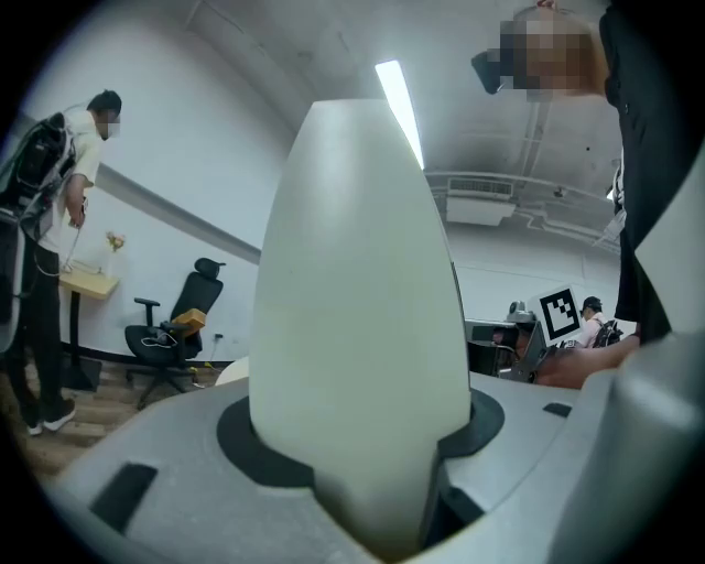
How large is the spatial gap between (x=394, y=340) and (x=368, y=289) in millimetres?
26

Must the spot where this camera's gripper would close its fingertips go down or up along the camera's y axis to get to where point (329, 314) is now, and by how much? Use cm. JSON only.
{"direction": "up", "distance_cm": 3.9}

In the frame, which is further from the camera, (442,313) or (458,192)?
(458,192)

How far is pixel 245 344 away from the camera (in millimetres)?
1773

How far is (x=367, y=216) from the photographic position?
0.243ft

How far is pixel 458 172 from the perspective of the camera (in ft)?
5.28

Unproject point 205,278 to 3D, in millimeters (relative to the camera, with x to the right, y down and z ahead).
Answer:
(-1290, -29, 1141)

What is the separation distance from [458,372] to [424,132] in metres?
2.62

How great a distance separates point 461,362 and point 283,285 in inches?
3.60

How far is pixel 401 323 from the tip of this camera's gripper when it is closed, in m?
0.05

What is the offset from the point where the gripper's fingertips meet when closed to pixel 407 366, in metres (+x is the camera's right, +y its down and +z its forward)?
(0.015, -0.015, -0.041)

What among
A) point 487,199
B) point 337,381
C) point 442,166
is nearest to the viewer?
point 337,381

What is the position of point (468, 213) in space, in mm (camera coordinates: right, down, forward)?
(1654, -1006, 2070)

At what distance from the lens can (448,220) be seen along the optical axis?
2.40 metres

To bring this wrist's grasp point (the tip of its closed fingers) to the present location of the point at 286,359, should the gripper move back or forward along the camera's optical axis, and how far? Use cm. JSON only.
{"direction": "back", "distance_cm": 4.0}

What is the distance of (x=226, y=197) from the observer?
125.5cm

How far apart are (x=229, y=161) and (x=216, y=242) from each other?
81.6 centimetres

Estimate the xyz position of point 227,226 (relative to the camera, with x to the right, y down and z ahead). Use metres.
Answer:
(-1.240, -0.534, 1.330)

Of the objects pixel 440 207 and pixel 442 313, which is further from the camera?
pixel 440 207

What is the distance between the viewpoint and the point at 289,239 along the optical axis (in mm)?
74

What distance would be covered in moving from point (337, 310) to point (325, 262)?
0.02 meters

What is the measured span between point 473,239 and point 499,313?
1.21m

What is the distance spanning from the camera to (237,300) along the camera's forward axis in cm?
163.7

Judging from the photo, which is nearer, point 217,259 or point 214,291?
point 214,291

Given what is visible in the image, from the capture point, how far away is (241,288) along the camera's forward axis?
166.9 cm

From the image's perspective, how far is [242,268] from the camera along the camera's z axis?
64.81 inches

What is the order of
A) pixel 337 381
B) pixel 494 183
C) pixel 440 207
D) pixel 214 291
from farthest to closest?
pixel 440 207, pixel 494 183, pixel 214 291, pixel 337 381
